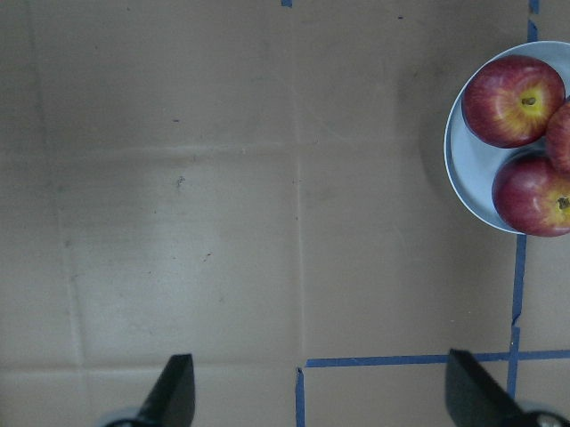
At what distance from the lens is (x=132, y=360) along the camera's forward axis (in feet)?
1.507

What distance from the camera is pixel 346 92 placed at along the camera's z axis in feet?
1.338

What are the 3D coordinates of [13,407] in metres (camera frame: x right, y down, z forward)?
(-0.310, 0.220, 0.467)

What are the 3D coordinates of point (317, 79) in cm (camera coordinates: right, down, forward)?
(3.1, -13.3, 40.6)

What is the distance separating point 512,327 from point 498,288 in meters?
0.050

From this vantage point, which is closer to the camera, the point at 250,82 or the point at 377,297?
the point at 250,82

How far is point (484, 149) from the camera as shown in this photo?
1.333 ft

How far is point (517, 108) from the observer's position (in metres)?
0.341

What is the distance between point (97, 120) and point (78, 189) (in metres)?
0.074

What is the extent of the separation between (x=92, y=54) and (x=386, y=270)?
36.9 centimetres

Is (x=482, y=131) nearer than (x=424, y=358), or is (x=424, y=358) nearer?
(x=482, y=131)

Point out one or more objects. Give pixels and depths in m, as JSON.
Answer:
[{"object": "plate", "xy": [464, 169], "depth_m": 0.411}]

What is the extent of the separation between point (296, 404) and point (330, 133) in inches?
11.97

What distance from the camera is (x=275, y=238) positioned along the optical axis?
0.435 metres

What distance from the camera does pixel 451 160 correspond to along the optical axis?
40.9cm

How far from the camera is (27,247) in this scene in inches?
17.22

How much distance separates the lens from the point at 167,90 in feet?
1.341
